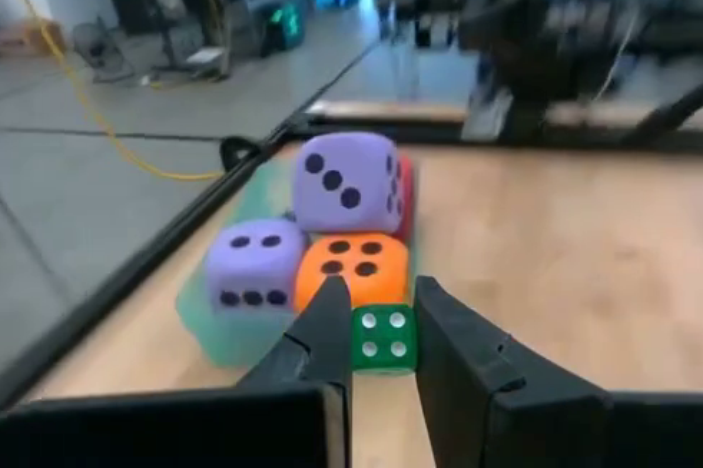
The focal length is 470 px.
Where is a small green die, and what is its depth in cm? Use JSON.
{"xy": [382, 339], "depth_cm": 9.2}
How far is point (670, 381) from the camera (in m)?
0.322
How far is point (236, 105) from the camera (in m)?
3.530
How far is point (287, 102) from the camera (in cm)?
343.0
